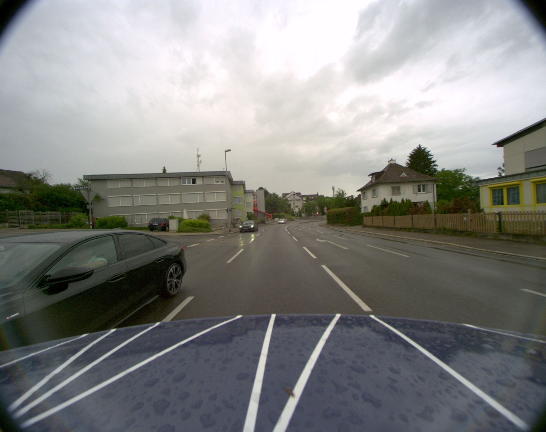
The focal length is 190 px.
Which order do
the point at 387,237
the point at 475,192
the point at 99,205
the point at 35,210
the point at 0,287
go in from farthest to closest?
the point at 475,192, the point at 99,205, the point at 35,210, the point at 387,237, the point at 0,287

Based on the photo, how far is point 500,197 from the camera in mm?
15067

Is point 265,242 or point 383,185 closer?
point 265,242

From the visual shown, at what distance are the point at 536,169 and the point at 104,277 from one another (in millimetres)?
25537

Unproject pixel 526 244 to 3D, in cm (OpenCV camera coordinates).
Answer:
(1026, 107, 779)

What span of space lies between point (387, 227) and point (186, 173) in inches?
1251

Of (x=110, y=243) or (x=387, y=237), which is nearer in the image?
(x=110, y=243)

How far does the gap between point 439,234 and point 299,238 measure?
8.84 meters

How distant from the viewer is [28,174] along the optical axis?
28591mm

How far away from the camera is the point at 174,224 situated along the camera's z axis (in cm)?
2026

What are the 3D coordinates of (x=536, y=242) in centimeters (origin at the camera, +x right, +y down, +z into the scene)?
(1023, 94, 746)

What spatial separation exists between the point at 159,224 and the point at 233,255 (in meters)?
16.4

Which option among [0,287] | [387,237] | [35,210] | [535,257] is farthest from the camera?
[35,210]

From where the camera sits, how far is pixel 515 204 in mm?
14077

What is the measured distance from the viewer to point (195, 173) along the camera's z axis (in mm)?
34004

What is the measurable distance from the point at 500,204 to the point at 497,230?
7.40 metres

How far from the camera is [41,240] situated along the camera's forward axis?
13.1 meters

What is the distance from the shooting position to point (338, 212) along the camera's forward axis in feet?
96.5

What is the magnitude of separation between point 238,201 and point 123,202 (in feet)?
85.5

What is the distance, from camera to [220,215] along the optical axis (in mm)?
35295

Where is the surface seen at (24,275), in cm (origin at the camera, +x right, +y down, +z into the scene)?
(-347, 80, 267)

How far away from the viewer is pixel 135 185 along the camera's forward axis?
33.3 meters

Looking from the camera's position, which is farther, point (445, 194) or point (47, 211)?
point (445, 194)
